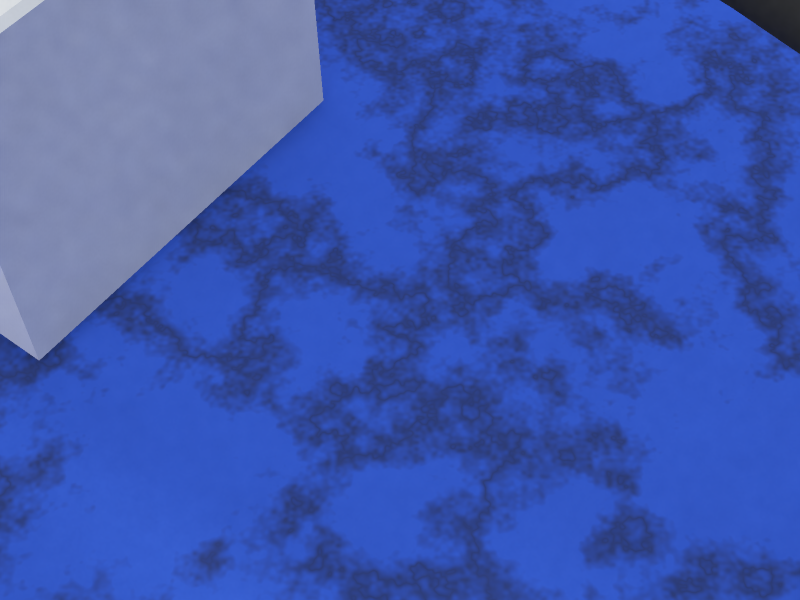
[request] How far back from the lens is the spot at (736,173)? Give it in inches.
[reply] 16.0 inches
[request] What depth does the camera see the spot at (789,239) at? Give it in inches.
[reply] 15.3 inches
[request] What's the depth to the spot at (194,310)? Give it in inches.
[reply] 14.9 inches
